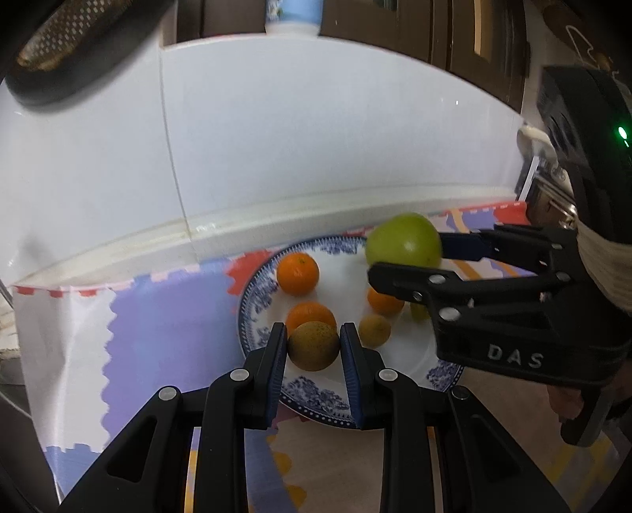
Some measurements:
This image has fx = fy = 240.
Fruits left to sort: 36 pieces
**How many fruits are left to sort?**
There are 36 pieces left to sort.

**Tell me how far into the scene the spot at (429, 409) sits, measured from the camera.**
61 mm.

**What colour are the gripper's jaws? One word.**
Black

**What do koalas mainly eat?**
Koalas mainly eat eucalyptus leaves.

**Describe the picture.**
Two black grippers reach over a patterned plate of fruit on a colourful tablecloth, in front of a white tiled wall.

**Find the distance between the white tiled wall seen at (316, 138) and the camera.**
232 mm.

**which one closer to camera, the plate seen at (252, 299) or the small yellowish fruit seen at (374, 330)?**
The small yellowish fruit.

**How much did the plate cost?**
I can't tell the plate's price from the photo.

